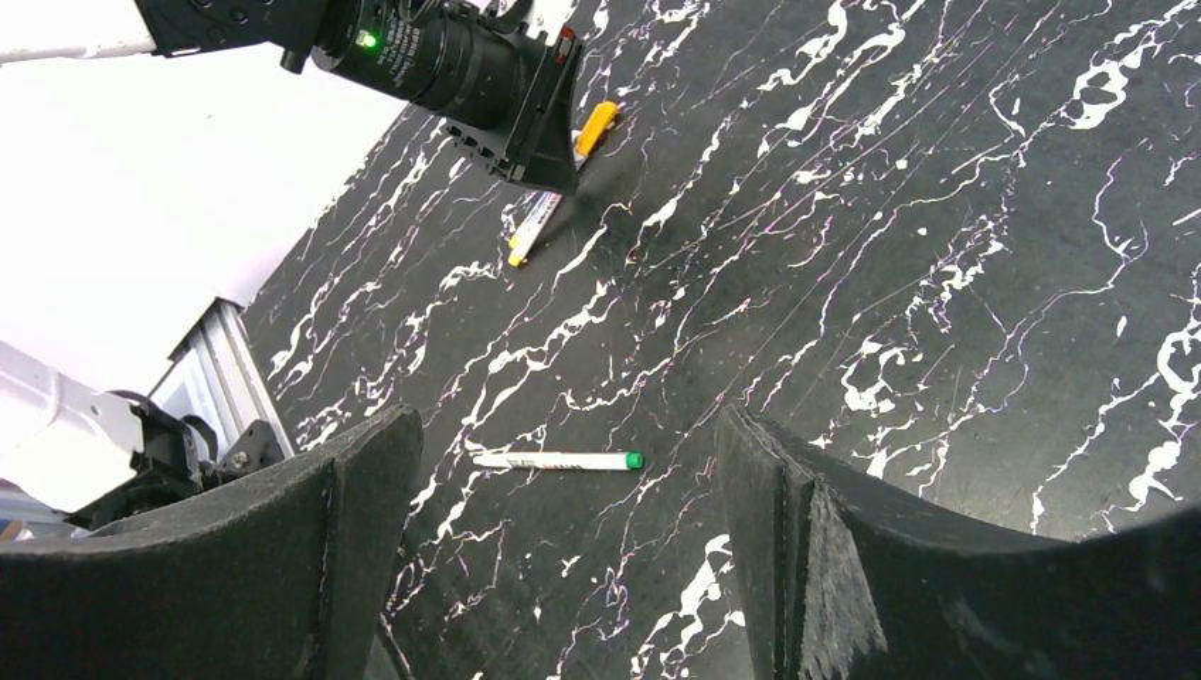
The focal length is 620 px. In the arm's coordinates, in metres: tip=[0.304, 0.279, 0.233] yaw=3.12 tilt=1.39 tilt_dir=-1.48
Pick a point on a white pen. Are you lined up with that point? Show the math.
White pen: at (548, 459)
Where the gripper would land if it went straight down: (784, 547)
Error right in the picture: about -0.139 m
Error up in the picture: about 0.067 m
Picture right, in the arm's axes = (cos(yaw), sin(yaw)) = (cos(3.12), sin(3.12)) = (-1.000, 0.022)
Picture up, in the arm's axes = (-sin(yaw), cos(yaw)) = (-0.022, -1.000)
Move = error right * picture right + error up * picture up = -0.139 * (-1.000, 0.022) + 0.067 * (-0.022, -1.000) = (0.138, -0.070) m
Goal = tip + move = (0.304, 0.279) + (0.138, -0.070) = (0.442, 0.209) m
Length of the move = sqrt(0.138^2 + (-0.070)^2) = 0.155 m
Lined up (within 0.02 m)? 0.155 >= 0.02, so no
